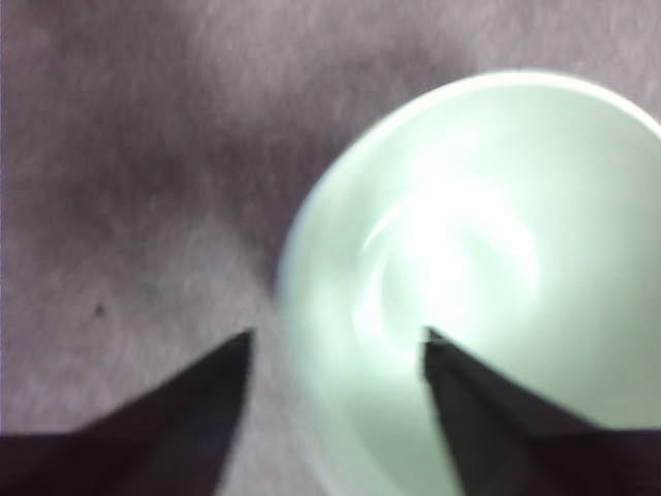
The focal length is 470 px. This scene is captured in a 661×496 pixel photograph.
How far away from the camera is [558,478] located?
0.069m

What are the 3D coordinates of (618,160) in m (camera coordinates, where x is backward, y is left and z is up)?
(-0.187, -0.111, 0.035)

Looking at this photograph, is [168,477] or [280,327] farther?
[280,327]

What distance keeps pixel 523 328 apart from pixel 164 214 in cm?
16.1

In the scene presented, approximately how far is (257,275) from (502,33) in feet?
0.554

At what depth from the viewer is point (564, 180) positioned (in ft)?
0.640

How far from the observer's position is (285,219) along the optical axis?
0.206m

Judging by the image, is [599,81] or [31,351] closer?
[31,351]

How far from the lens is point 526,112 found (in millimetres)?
182

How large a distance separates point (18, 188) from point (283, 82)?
4.47 inches

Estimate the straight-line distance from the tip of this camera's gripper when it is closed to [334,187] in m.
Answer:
0.066

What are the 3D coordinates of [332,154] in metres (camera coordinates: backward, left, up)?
(-0.212, 0.003, 0.043)

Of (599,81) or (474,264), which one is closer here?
(474,264)

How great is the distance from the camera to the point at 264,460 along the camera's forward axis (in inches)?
8.04

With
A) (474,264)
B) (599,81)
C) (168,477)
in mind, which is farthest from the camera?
(599,81)

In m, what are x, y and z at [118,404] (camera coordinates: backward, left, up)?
(-0.188, 0.088, -0.062)

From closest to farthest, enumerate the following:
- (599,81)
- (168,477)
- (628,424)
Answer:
(168,477)
(628,424)
(599,81)

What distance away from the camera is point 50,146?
0.600 feet

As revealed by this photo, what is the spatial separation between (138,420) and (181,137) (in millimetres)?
139

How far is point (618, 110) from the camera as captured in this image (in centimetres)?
18.4

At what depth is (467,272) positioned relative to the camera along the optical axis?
218 mm

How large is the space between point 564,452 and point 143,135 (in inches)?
7.21

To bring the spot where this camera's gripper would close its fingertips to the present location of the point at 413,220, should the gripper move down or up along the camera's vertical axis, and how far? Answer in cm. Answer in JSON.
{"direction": "up", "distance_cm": 4.0}

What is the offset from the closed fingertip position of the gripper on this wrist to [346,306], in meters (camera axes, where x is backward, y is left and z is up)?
(-0.066, -0.004, 0.002)

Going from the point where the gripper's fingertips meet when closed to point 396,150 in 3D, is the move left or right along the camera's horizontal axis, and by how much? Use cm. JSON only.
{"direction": "right", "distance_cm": 2.2}

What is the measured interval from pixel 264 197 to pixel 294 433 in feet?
0.343

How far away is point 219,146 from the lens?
19.9cm
